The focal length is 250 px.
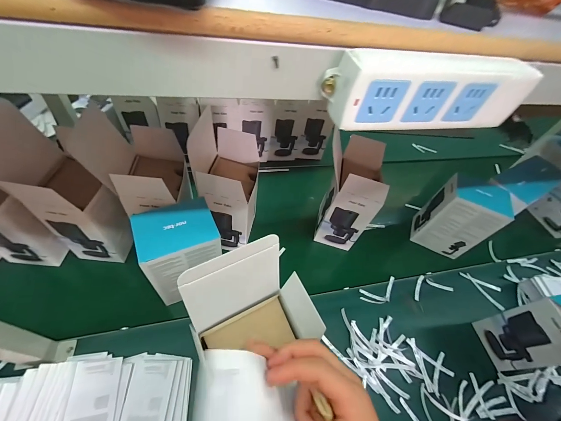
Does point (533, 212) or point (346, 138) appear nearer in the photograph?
point (346, 138)

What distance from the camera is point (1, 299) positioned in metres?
0.675

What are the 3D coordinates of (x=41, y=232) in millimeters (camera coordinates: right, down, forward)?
(-555, 51, 580)

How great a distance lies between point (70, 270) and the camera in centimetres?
78.4

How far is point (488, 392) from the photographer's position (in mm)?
597

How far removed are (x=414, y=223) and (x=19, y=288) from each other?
1230 millimetres

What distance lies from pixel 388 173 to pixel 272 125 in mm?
1373

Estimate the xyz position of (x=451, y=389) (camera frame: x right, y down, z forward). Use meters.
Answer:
(0.402, 0.420, 0.585)

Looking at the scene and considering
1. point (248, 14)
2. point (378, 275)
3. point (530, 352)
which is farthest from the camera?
point (378, 275)

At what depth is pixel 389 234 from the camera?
38.17 inches

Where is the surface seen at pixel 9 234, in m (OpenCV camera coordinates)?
(-0.570, 0.049, 0.525)

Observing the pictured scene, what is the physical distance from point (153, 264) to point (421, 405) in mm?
650

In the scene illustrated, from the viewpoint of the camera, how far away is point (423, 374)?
0.591 meters

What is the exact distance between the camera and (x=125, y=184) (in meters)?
0.489

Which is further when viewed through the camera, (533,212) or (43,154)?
(533,212)

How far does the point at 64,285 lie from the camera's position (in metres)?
0.778

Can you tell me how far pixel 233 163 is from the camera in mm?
644

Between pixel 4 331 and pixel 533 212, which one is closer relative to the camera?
pixel 4 331

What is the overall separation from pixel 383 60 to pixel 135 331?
67.8cm

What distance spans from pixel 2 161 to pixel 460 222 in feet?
3.509

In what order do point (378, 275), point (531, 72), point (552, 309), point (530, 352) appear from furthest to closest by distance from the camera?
point (378, 275) → point (530, 352) → point (552, 309) → point (531, 72)

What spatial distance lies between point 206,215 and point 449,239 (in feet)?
2.449

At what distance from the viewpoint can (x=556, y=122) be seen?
120.3 centimetres
